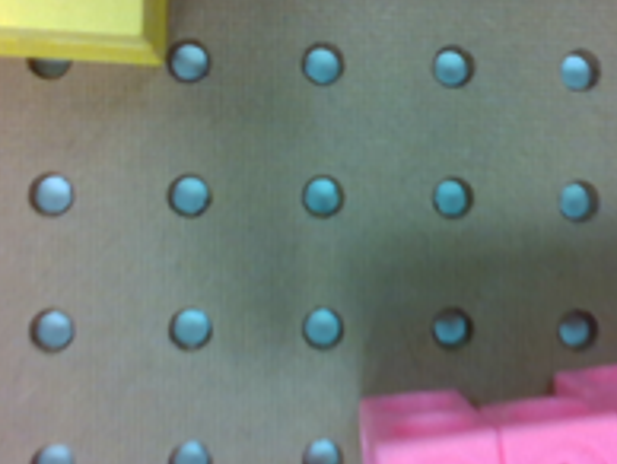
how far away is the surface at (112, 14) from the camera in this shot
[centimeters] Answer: 15.8 centimeters.
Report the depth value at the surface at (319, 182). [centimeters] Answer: 19.1 centimeters.
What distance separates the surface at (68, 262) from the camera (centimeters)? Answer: 18.8 centimeters.
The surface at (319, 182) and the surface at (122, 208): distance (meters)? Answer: 0.038 meters.
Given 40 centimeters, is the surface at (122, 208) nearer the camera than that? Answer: Yep.
